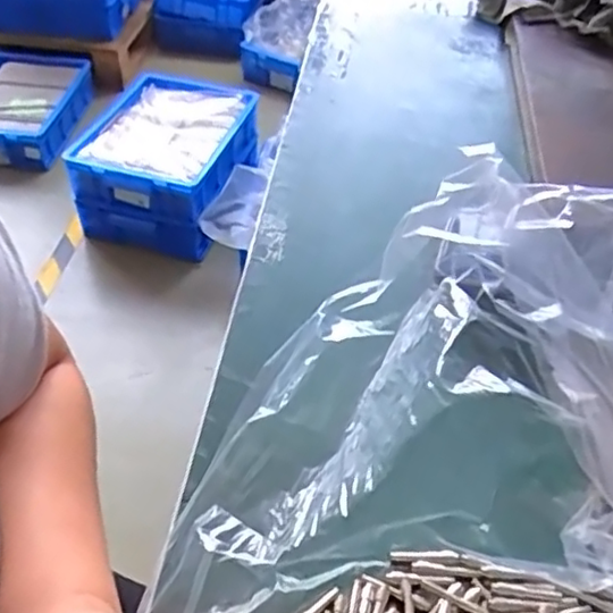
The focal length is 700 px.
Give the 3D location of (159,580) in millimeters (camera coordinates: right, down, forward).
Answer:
(-61, 114, 289)

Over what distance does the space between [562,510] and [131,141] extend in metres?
1.433

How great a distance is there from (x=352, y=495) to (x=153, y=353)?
1.219 metres

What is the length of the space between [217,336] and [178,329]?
9.3 centimetres

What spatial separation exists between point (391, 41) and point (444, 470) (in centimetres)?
54.1

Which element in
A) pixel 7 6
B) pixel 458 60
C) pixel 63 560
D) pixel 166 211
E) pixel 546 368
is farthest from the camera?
pixel 7 6

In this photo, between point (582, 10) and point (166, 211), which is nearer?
point (582, 10)

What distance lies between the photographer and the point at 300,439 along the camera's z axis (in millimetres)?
321

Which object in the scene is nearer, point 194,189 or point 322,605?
point 322,605

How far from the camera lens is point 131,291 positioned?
1.580 m

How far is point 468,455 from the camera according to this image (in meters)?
0.287

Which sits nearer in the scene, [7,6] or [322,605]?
[322,605]

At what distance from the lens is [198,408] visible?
1.367 metres

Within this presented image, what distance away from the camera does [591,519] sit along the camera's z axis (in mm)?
277

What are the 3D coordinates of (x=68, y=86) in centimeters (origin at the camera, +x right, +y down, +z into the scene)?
(-68.6, -63.3, 199.9)

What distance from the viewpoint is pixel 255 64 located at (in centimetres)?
220.4

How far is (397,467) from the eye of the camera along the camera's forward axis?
0.909 ft

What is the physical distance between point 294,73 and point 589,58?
1602 mm

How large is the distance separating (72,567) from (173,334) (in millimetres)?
1236

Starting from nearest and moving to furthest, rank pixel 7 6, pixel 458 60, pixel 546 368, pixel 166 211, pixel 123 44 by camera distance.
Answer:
pixel 546 368
pixel 458 60
pixel 166 211
pixel 7 6
pixel 123 44

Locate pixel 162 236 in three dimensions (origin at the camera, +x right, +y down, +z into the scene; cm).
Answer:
(-32.0, -15.5, 154.9)

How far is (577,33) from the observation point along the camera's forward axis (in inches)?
26.14

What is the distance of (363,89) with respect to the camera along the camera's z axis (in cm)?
62.2
